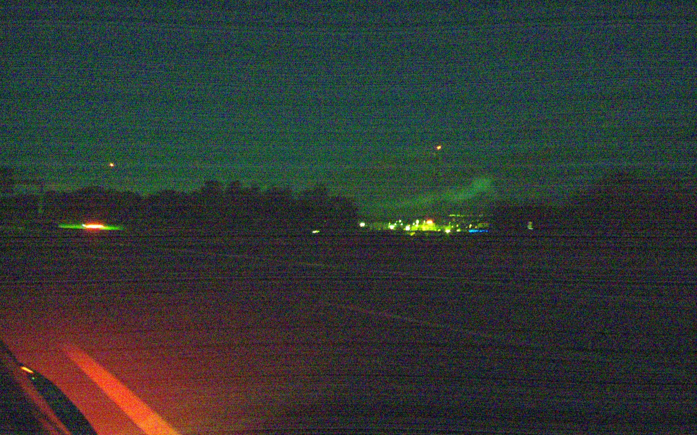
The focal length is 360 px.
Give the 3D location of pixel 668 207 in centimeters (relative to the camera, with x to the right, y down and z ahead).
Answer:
(2170, -56, 2418)

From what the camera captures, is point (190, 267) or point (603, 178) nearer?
point (190, 267)

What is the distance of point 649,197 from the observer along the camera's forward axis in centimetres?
2542

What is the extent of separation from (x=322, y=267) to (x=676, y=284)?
9121 mm

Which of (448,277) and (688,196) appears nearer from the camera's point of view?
(448,277)

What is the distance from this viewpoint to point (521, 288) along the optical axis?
8.08 metres

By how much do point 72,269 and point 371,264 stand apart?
10.7m

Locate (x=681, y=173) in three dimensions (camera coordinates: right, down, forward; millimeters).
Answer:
(24006, -2972, 25657)

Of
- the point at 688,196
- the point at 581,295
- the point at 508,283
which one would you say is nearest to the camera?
the point at 581,295

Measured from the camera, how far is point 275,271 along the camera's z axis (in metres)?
11.7

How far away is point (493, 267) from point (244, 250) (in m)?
12.2

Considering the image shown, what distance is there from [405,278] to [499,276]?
2599mm

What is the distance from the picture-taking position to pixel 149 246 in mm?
26054

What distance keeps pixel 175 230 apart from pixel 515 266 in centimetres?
7457

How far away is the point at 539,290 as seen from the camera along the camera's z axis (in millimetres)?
7725

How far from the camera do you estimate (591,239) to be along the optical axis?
75.9ft

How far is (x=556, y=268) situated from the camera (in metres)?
9.15

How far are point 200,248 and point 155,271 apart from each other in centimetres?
953

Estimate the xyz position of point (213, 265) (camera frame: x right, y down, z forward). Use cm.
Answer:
(-488, 180, 1366)

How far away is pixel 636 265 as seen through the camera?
8.10 metres

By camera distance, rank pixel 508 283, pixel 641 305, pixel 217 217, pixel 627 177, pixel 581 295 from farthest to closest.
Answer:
1. pixel 217 217
2. pixel 627 177
3. pixel 508 283
4. pixel 581 295
5. pixel 641 305

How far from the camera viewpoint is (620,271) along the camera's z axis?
8.28 metres

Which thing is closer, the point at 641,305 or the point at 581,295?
the point at 641,305
